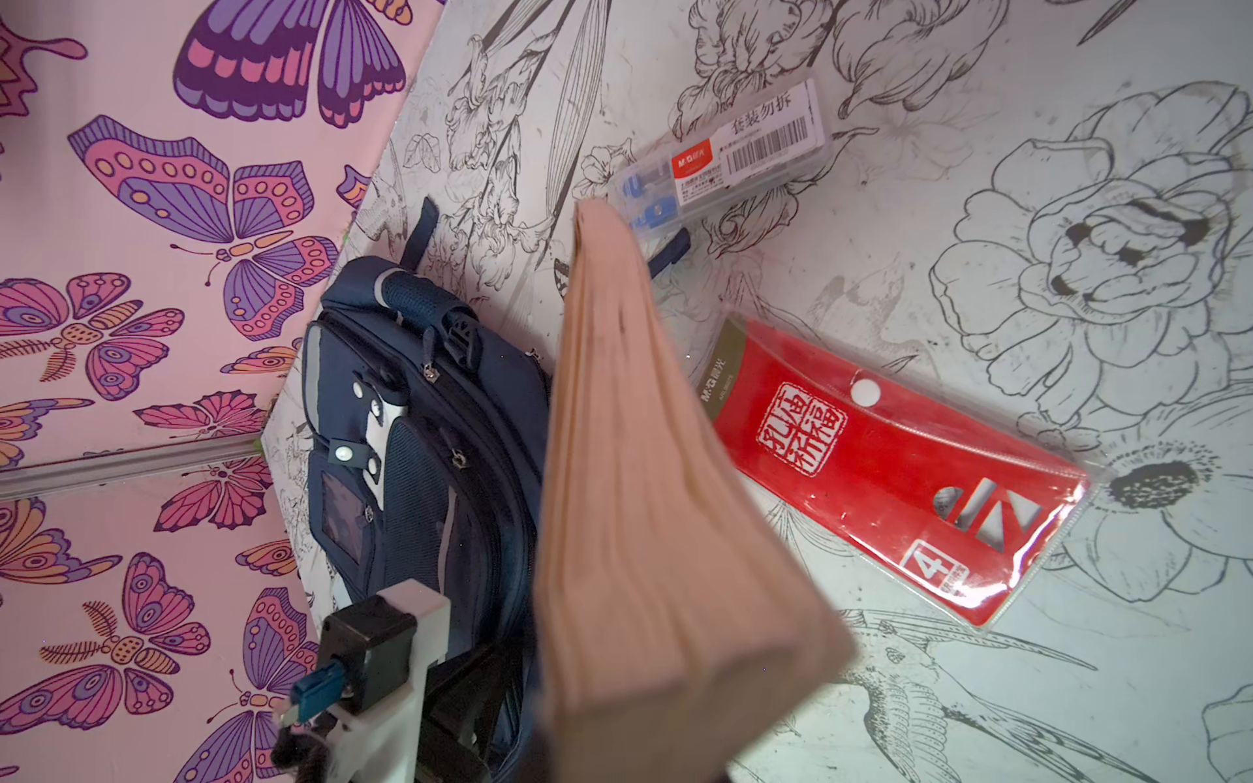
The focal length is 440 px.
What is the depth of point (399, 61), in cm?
43.8
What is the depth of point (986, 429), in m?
0.187
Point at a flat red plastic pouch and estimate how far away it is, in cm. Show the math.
Pixel: (881, 468)
Opposite edges: (845, 541), (913, 391)
Apparent size = sqrt((913 - 845)^2 + (541 - 391)^2) = 165 px
Physical size: about 7.7 cm
Distance from the camera = focal length * physical size / apparent size = 440 * 7.7 / 165 = 20.5 cm
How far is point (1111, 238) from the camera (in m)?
0.165
